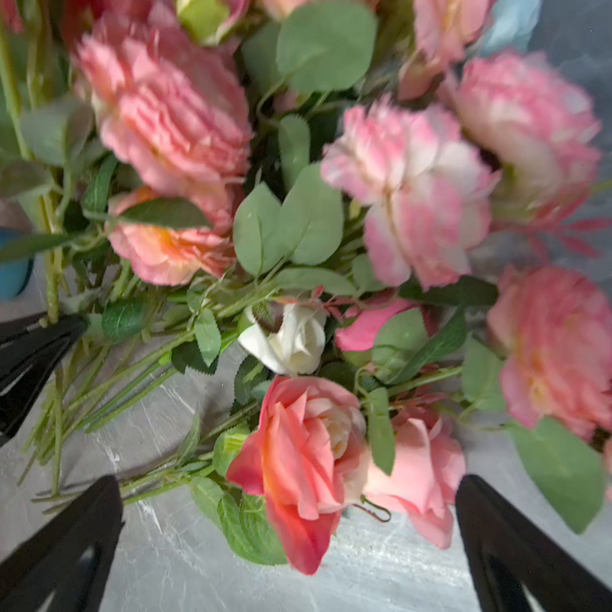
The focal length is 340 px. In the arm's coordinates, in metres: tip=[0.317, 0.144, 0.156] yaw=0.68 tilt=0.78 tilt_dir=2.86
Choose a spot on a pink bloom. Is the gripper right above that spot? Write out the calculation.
Pink bloom: at (402, 162)
Where the gripper would land: (375, 435)
Error right in the picture ≈ 0.029 m
Error up in the picture ≈ 0.098 m
Picture right, in the arm's axes = (cos(yaw), sin(yaw)) = (cos(0.68), sin(0.68)) = (0.778, 0.629)
Picture up, in the arm's axes = (-sin(yaw), cos(yaw)) = (-0.629, 0.778)
Move = error right · picture right + error up · picture up = 0.029 · (0.778, 0.629) + 0.098 · (-0.629, 0.778) = (-0.039, 0.094) m
Goal = tip + move = (0.317, 0.144) + (-0.039, 0.094) = (0.278, 0.238) m
Length of the move = √((-0.039)² + 0.094²) = 0.102 m
Lined up (within 0.02 m)? 0.102 ≥ 0.02, so no
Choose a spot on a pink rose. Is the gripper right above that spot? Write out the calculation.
Pink rose: at (304, 460)
Where the gripper would land: (375, 435)
Error right in the picture ≈ -0.033 m
Error up in the picture ≈ -0.012 m
Picture right, in the arm's axes = (cos(yaw), sin(yaw)) = (cos(0.68), sin(0.68)) = (0.778, 0.629)
Picture up, in the arm's axes = (-sin(yaw), cos(yaw)) = (-0.629, 0.778)
Move = error right · picture right + error up · picture up = -0.033 · (0.778, 0.629) + (-0.012) · (-0.629, 0.778) = (-0.018, -0.030) m
Goal = tip + move = (0.317, 0.144) + (-0.018, -0.030) = (0.299, 0.114) m
Length of the move = √((-0.018)² + (-0.030)²) = 0.035 m
Lined up (within 0.02 m)? 0.035 ≥ 0.02, so no
